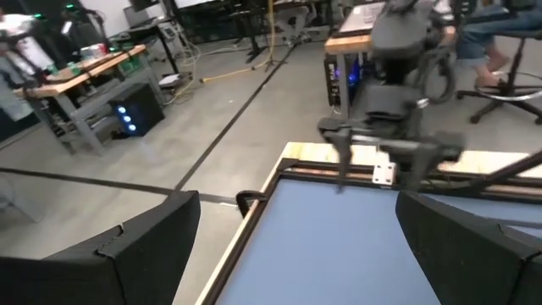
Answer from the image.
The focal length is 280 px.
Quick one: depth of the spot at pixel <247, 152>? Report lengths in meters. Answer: Around 2.52 m.
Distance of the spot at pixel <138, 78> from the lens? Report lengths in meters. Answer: Around 3.40 m.
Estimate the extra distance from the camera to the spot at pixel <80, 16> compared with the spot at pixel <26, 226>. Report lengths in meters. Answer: Around 0.60 m.
